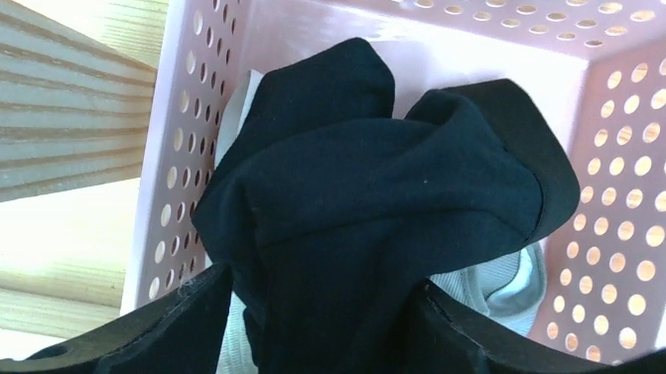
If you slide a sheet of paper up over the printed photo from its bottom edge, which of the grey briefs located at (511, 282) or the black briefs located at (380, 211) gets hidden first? The grey briefs
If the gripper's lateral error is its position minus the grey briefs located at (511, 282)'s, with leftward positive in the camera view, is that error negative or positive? Positive
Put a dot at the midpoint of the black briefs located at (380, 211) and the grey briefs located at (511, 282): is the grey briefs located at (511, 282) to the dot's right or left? Right
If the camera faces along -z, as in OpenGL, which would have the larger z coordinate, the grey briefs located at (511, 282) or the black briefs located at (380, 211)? The black briefs
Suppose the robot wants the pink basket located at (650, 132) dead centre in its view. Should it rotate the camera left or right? Right
